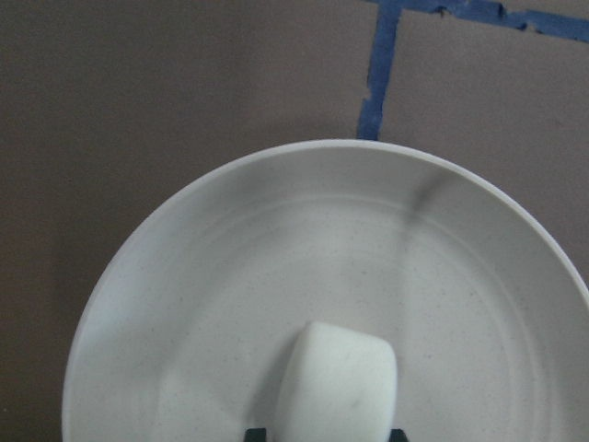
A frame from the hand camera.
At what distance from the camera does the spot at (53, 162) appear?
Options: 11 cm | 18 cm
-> 18 cm
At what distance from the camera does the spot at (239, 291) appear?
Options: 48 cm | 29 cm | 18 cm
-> 18 cm
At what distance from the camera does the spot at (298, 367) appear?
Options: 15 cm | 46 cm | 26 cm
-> 15 cm
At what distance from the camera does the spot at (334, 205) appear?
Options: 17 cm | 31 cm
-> 17 cm
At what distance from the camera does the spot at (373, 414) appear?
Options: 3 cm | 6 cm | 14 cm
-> 14 cm
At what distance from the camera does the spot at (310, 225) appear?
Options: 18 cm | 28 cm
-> 18 cm
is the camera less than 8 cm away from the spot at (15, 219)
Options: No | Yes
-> No
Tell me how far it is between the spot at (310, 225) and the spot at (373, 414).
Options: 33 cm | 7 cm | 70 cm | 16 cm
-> 7 cm
